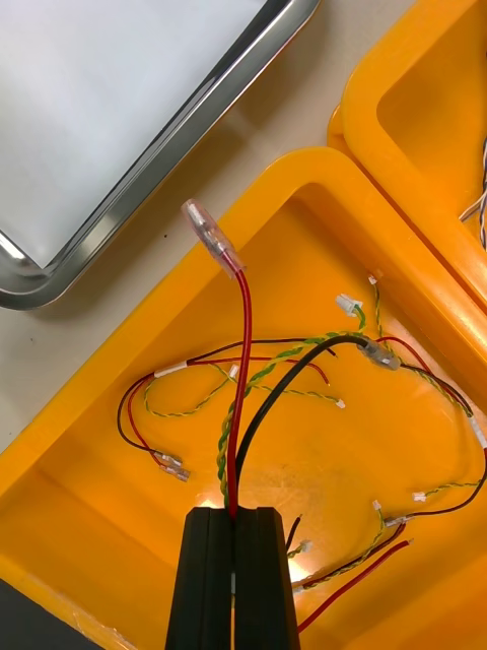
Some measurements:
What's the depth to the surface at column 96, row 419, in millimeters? 282mm
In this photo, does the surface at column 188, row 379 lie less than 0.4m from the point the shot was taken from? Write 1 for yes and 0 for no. 1
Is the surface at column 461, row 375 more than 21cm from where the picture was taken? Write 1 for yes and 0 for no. 1
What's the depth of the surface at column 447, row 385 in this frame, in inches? 10.5in
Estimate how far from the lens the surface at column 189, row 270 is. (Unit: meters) 0.185m
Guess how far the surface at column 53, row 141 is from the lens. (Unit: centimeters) 22.9cm
